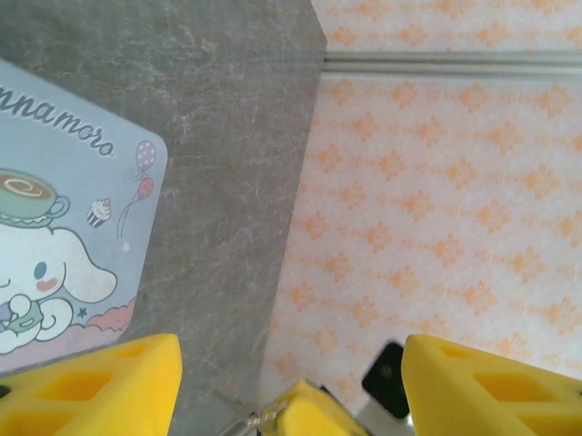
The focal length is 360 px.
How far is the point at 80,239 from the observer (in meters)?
0.180

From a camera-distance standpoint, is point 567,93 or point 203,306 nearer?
point 203,306

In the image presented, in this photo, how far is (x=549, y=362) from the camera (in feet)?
1.841

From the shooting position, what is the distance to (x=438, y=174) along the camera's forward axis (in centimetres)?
65.5

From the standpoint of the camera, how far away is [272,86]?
51.1 cm

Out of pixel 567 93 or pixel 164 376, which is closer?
pixel 164 376

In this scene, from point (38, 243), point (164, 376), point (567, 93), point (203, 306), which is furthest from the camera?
point (567, 93)

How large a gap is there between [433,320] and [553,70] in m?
0.466

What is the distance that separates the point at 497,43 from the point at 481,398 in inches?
27.71

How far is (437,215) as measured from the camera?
64.6 cm

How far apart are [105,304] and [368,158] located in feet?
1.934

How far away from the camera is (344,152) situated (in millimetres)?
722

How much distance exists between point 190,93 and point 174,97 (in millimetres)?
26

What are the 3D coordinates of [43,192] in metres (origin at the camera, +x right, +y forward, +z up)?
(-0.109, 0.158, 0.012)

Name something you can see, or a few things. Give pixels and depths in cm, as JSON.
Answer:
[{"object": "key", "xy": [262, 417], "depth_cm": 18.3}]

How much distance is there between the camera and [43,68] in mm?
220

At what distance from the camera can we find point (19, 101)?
0.143m

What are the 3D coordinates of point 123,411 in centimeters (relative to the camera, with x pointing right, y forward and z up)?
(-2.9, 6.4, -3.5)
